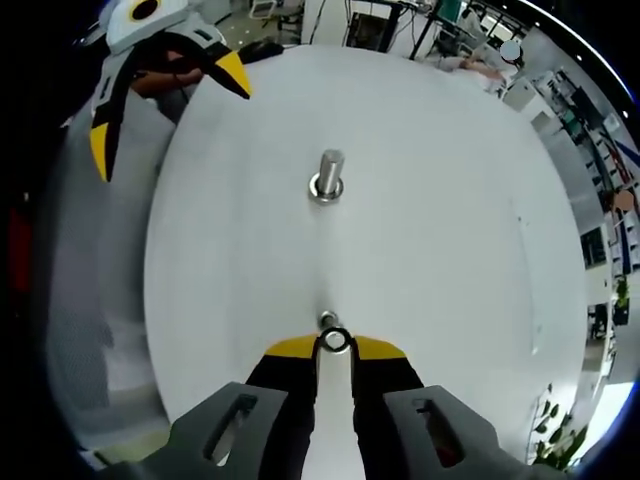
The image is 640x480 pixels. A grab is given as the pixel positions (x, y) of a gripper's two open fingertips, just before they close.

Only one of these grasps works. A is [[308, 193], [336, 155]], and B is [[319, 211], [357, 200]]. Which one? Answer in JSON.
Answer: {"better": "A", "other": "misses"}

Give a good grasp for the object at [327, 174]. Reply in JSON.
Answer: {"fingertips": [[307, 172], [350, 182]]}

